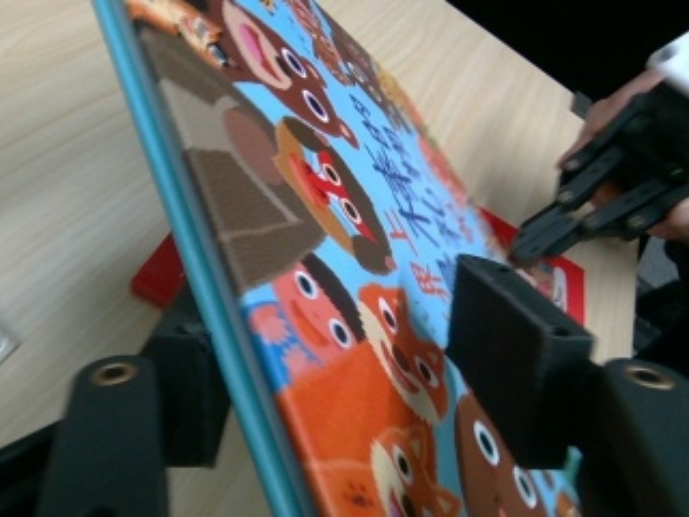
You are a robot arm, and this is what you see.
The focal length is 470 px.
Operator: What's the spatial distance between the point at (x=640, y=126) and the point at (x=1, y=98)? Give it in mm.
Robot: I'd say 356 mm.
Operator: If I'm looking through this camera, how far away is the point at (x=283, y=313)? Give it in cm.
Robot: Depth: 7 cm.
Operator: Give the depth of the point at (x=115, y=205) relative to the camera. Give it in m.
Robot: Its depth is about 0.23 m.
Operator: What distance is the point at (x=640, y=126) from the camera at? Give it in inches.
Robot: 11 in.
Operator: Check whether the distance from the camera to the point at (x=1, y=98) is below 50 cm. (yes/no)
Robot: Yes
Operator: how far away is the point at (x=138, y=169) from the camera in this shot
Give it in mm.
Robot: 242 mm, roughly.
